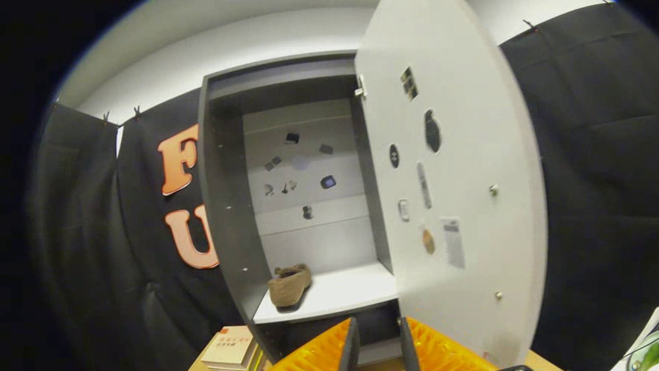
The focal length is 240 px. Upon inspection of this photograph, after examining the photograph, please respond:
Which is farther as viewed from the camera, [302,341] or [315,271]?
[315,271]

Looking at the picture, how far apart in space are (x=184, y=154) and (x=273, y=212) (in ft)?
1.702

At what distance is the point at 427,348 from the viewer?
3.41 inches

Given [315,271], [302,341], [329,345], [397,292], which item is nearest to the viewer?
[329,345]

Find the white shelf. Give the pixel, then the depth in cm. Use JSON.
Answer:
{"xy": [340, 297], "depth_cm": 47.9}

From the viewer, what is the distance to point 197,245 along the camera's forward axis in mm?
849

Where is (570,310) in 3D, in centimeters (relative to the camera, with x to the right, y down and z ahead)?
(95.4, 54.7, 48.4)

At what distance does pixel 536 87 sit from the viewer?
2.283 feet

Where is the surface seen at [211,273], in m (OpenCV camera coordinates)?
(-0.490, 0.372, 0.844)

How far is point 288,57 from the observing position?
494mm

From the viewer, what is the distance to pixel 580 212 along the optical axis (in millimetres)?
550

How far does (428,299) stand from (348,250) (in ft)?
1.382

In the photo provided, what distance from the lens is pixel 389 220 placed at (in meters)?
0.438

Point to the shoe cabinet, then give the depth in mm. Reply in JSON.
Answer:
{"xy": [231, 194], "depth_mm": 559}

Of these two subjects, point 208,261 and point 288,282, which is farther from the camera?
point 208,261

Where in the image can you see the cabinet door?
(452, 164)

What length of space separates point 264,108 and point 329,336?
74.8 centimetres

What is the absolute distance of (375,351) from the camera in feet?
1.450

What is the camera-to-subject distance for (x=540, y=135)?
729 millimetres

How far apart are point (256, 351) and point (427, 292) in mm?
602
